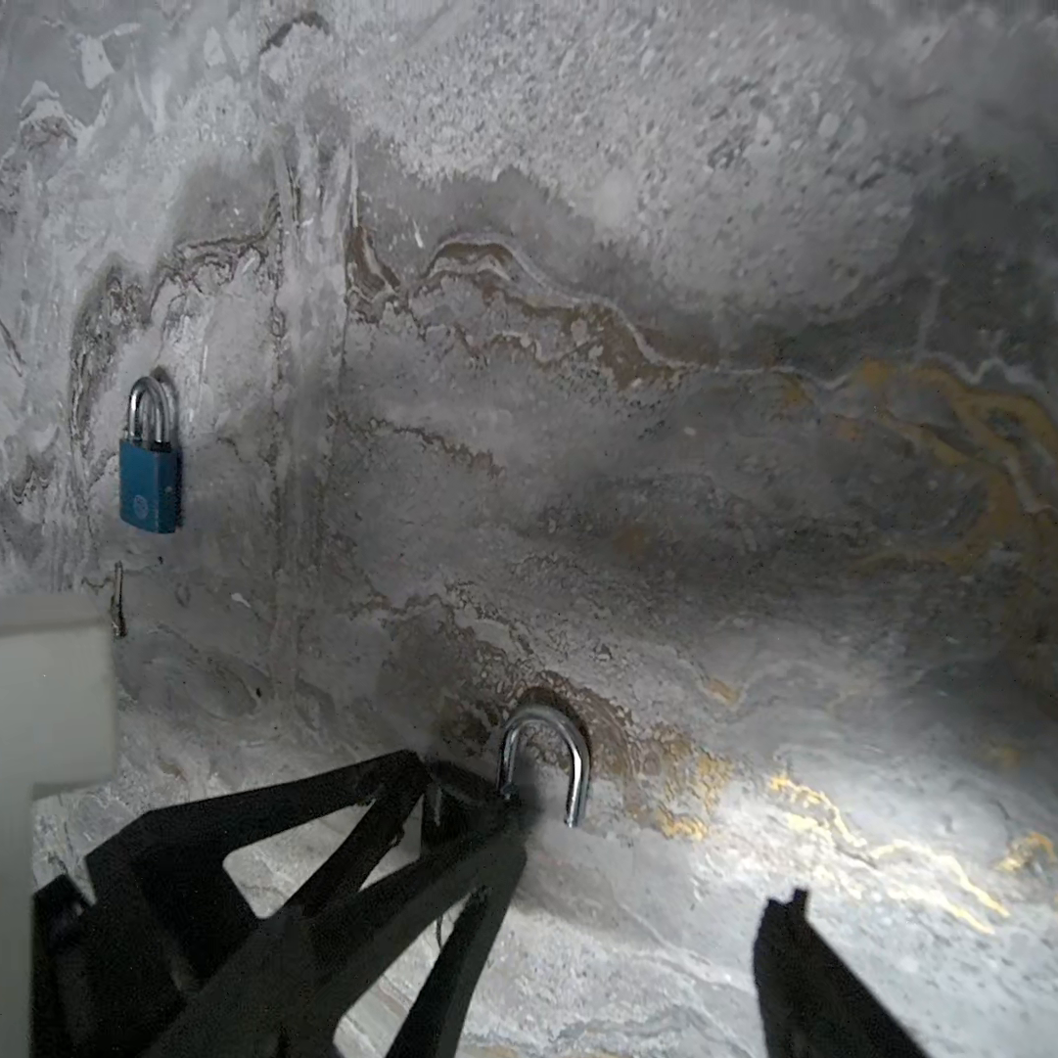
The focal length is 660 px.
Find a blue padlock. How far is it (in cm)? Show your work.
Position in the image: (151, 462)
Edge pixels: (149, 376), (149, 531)
Span in pixels = 531 - 376 = 155 px
True span ≈ 6.6 cm
Depth = focal length × true span / span in pixels = 660 × 6.6 / 155 = 28.1 cm
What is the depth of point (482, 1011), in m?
0.211
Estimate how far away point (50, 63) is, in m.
0.333
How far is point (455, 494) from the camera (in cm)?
19.4
